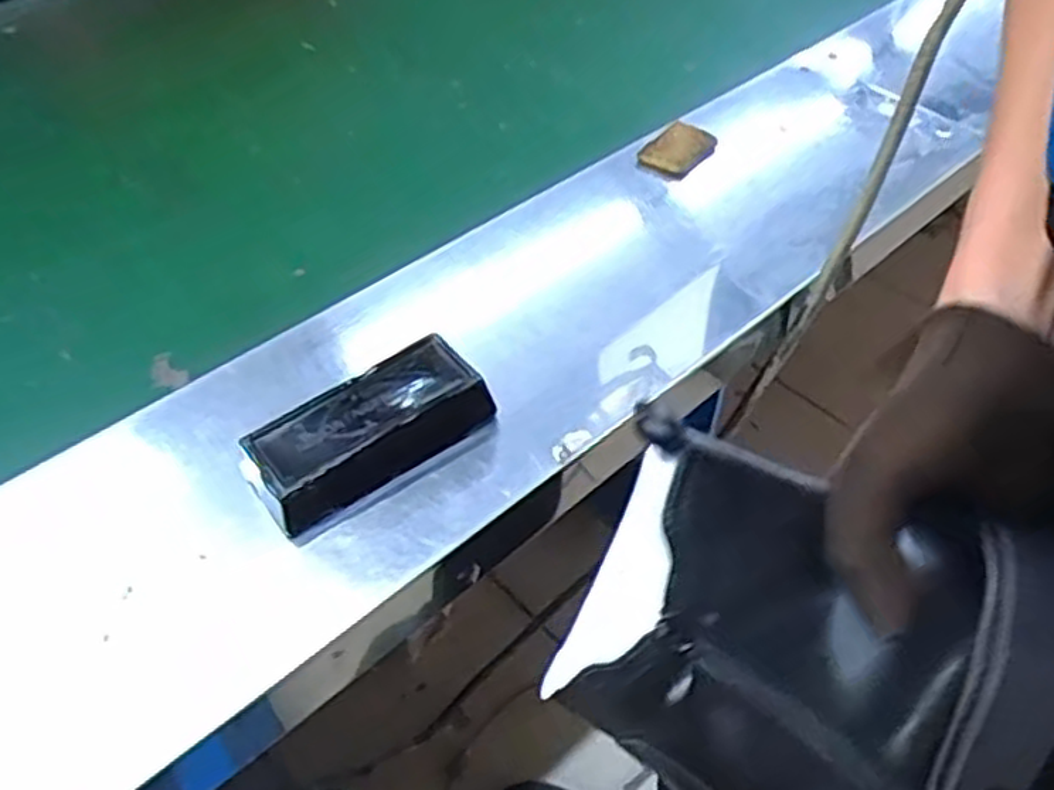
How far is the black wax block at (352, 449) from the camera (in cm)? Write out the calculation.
Endpoints: (256, 493), (474, 369)
Physical size ≈ 16.3 cm
Size in pixels = √((474 - 256)² + (493 - 369)²) = 251 px
Focal length ≈ 890 px
Distance = focal length · physical size / size in pixels = 890 · 16.3 / 251 = 57.8 cm
